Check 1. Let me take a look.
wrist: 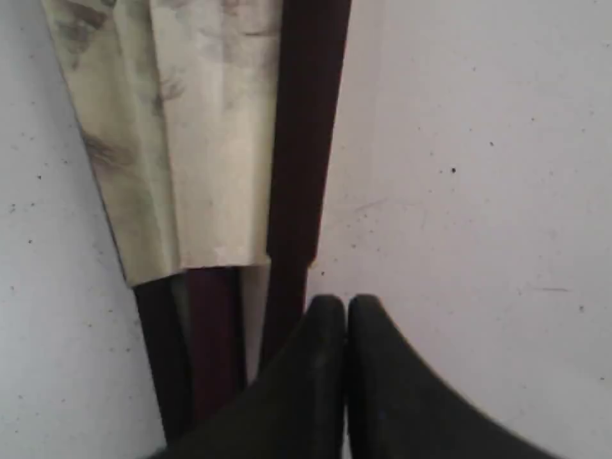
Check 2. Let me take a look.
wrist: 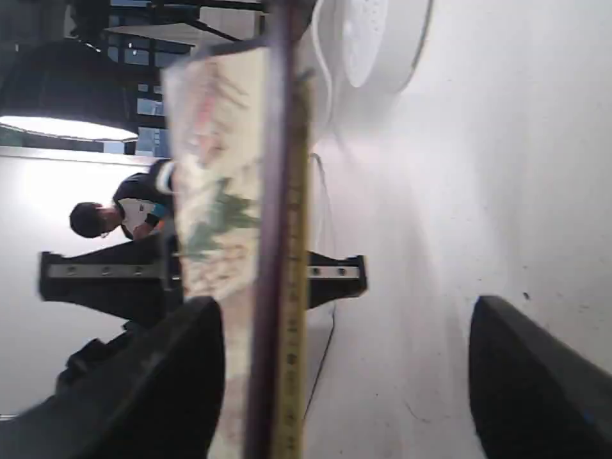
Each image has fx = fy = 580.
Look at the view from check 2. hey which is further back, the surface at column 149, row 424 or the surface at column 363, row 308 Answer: The surface at column 363, row 308.
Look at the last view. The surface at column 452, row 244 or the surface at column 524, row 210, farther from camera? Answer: The surface at column 452, row 244.
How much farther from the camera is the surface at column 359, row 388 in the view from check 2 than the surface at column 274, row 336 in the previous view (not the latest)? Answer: 359 mm.
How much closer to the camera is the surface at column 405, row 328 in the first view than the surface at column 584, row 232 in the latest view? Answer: 55 mm.
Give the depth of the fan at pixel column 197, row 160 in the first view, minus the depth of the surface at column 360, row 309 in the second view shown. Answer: -367 mm.
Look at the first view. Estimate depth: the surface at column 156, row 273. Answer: 166 mm.
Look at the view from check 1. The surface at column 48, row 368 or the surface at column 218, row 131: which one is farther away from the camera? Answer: The surface at column 48, row 368.
